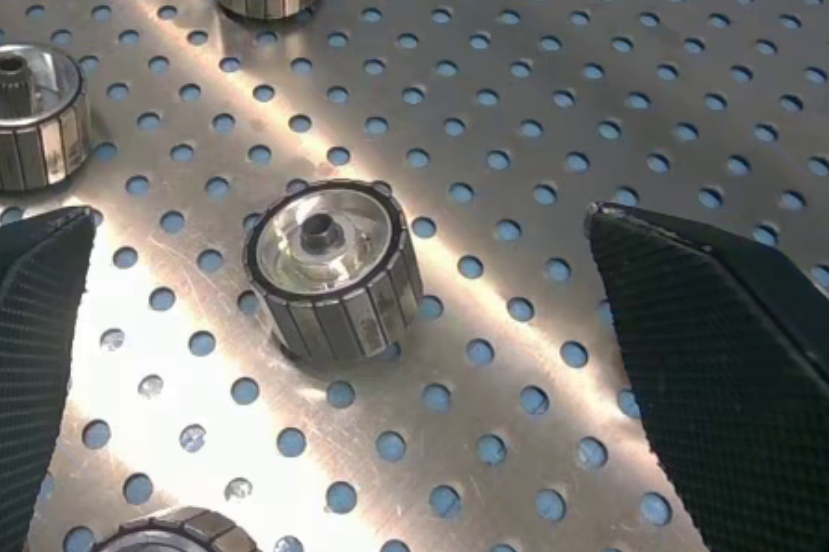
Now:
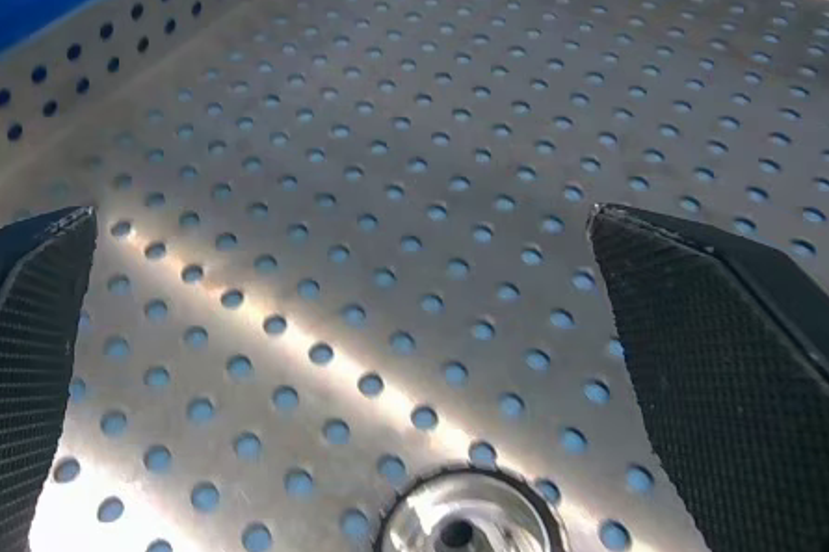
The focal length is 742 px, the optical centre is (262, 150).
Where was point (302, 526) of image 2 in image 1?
[210, 219]
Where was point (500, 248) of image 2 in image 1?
[453, 31]
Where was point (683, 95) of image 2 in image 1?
out of view
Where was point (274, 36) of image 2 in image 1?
out of view
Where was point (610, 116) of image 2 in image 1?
out of view
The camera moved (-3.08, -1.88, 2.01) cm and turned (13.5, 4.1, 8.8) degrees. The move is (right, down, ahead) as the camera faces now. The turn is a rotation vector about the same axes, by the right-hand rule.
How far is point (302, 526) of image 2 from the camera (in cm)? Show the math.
Match in image 1: (210, 219)
Lens distortion: small
Without the rotation = (210, 219) rotated by (-13.5, -4.1, -8.8) degrees = (178, 415)
Shift in x = 178 - 302 = -124 px
Pixels from centre = 178 - 262 = -84 px
Depth = (focal length · move right - pixels from centre · move ahead) / shift = (742 · (-3.08) - (-84) · 2.01) / (-124) = (-2285.36 - (-168.84)) / (-124) = -2116.52 / (-124) = 17.1 cm
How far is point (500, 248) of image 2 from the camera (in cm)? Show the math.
Match in image 1: (453, 31)
Lens distortion: small
Without the rotation = (453, 31) rotated by (-13.5, -4.1, -8.8) degrees = (389, 184)
Shift in x = 389 - 500 = -111 px
Pixels from centre = 389 - 262 = 127 px
Depth = (focal length · move right - pixels from centre · move ahead) / shift = (742 · (-3.08) - 127 · 2.01) / (-111) = (-2285.36 - 255.27) / (-111) = -2540.63 / (-111) = 22.9 cm
